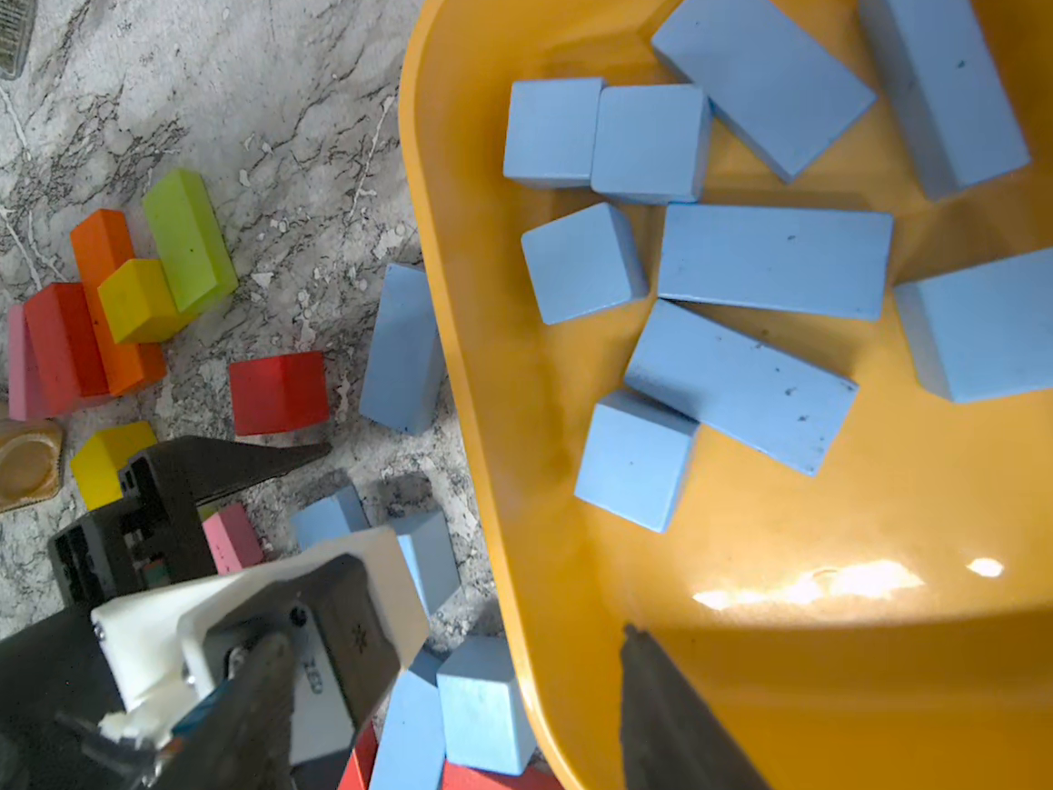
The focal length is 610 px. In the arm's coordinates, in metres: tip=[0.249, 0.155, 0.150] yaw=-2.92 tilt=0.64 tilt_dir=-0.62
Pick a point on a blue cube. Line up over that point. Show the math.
Blue cube: pixel (640, 437)
Where the gripper would land: (613, 504)
Error right in the picture: about 0.009 m
Error up in the picture: about 0.021 m
Picture right, in the arm's axes = (cos(yaw), sin(yaw)) = (cos(-2.92), sin(-2.92)) = (-0.976, -0.220)
Picture up, in the arm's axes = (-sin(yaw), cos(yaw)) = (0.220, -0.976)
Move = error right * picture right + error up * picture up = 0.009 * (-0.976, -0.220) + 0.021 * (0.220, -0.976) = (-0.004, -0.022) m
New position = tip + move = (0.249, 0.155) + (-0.004, -0.022) = (0.245, 0.133) m
Length of the move = sqrt((-0.004)^2 + (-0.022)^2) = 0.022 m
Already lined up (within 0.02 m)? 0.022 >= 0.02, so no
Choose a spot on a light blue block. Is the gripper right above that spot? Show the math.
Light blue block: pixel (918, 20)
Where the gripper would land: (613, 504)
Error right in the picture: about 0.077 m
Error up in the picture: about 0.125 m
Picture right, in the arm's axes = (cos(yaw), sin(yaw)) = (cos(-2.92), sin(-2.92)) = (-0.976, -0.220)
Picture up, in the arm's axes = (-sin(yaw), cos(yaw)) = (0.220, -0.976)
Move = error right * picture right + error up * picture up = 0.077 * (-0.976, -0.220) + 0.125 * (0.220, -0.976) = (-0.048, -0.139) m
New position = tip + move = (0.249, 0.155) + (-0.048, -0.139) = (0.201, 0.016) m
Length of the move = sqrt((-0.048)^2 + (-0.139)^2) = 0.147 m
Lined up (within 0.02 m)? 0.147 >= 0.02, so no
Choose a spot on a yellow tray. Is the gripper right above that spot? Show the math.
Yellow tray: pixel (1016, 637)
Where the gripper would land: (613, 504)
Error right in the picture: about 0.106 m
Error up in the picture: about -0.029 m
Picture right, in the arm's axes = (cos(yaw), sin(yaw)) = (cos(-2.92), sin(-2.92)) = (-0.976, -0.220)
Picture up, in the arm's axes = (-sin(yaw), cos(yaw)) = (0.220, -0.976)
Move = error right * picture right + error up * picture up = 0.106 * (-0.976, -0.220) + (-0.029) * (0.220, -0.976) = (-0.110, 0.005) m
New position = tip + move = (0.249, 0.155) + (-0.110, 0.005) = (0.139, 0.160) m
Length of the move = sqrt((-0.110)^2 + 0.005^2) = 0.110 m
Lined up (within 0.02 m)? 0.110 >= 0.02, so no
